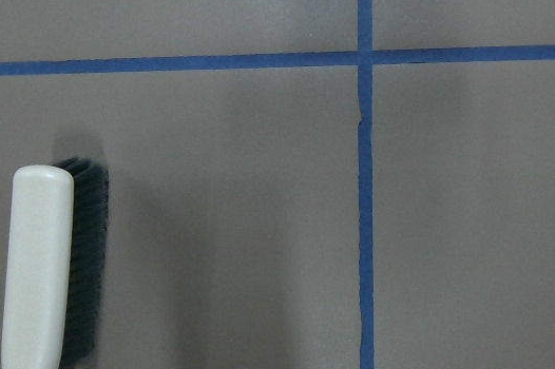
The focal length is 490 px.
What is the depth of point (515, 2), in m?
0.338
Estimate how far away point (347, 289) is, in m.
0.349
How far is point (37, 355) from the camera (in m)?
0.309
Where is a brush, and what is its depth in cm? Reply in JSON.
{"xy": [59, 200], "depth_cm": 30.9}
